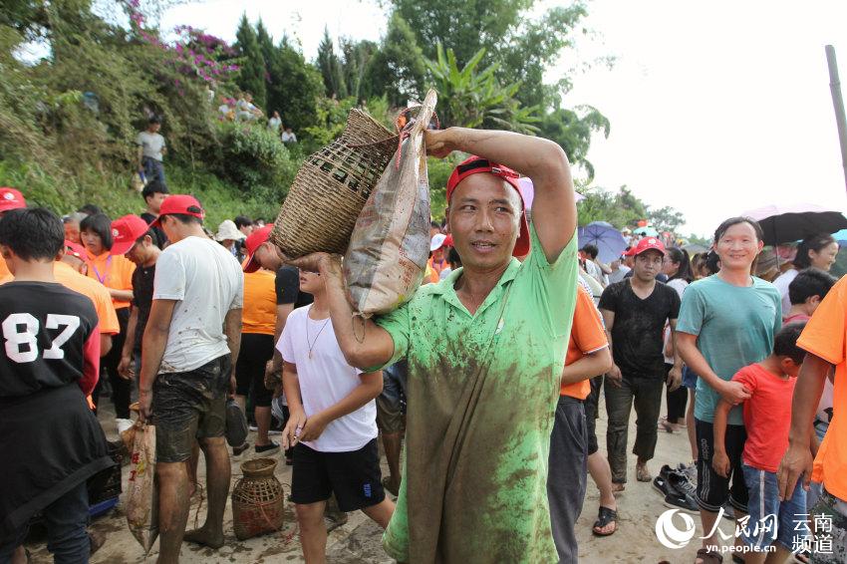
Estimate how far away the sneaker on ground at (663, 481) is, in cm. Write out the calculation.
Edges: (672, 468), (657, 491)
Physical size ≈ 24.6 cm
Size in pixels = sqrt((672 - 657)^2 + (491 - 468)^2) = 27 px
Focal length ≈ 520 px
Depth = focal length * physical size / size in pixels = 520 * 24.6 / 27 = 473.8 cm
